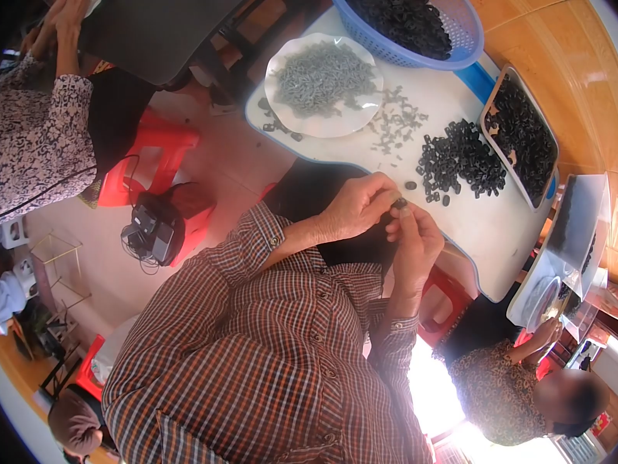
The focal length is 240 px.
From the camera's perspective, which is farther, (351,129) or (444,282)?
(444,282)

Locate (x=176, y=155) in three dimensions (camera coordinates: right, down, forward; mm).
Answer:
(-551, -313, 835)

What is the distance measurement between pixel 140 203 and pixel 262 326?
694 mm

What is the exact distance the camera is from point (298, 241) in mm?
339

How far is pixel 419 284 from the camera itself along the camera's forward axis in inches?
12.54

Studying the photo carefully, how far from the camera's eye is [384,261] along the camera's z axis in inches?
18.03

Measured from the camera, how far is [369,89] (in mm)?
333

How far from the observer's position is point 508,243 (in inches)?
18.22

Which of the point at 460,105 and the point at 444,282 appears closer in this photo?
the point at 460,105

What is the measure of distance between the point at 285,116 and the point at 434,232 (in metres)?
0.286

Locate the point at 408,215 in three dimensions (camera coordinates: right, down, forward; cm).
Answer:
(14.5, -2.3, 32.5)

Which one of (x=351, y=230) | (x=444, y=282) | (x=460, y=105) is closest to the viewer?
(x=351, y=230)

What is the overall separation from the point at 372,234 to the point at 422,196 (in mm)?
124

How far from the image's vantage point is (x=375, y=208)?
0.322m

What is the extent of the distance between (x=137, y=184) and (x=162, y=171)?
17.6 cm

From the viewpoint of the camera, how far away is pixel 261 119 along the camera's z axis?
0.352 metres

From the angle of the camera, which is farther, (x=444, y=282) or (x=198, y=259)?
(x=444, y=282)

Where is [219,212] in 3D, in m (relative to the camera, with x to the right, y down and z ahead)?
(-0.415, -0.088, 1.045)

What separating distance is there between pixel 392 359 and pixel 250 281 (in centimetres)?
28.4

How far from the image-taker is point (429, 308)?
126.0cm

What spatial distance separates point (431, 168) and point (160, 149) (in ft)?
3.396

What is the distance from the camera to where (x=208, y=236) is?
105.5 cm

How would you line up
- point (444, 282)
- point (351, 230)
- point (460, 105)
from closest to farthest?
point (351, 230)
point (460, 105)
point (444, 282)
